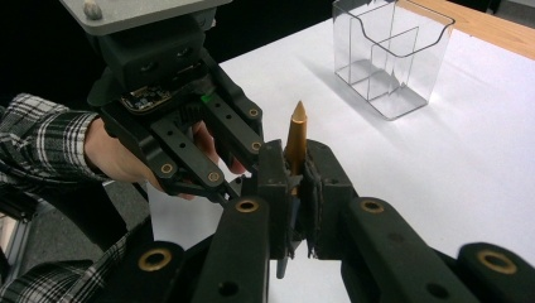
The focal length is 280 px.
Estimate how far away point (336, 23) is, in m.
0.339
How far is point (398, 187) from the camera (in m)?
0.265
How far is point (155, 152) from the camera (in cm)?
13.1
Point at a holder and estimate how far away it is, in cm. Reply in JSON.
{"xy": [391, 57], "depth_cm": 26.7}
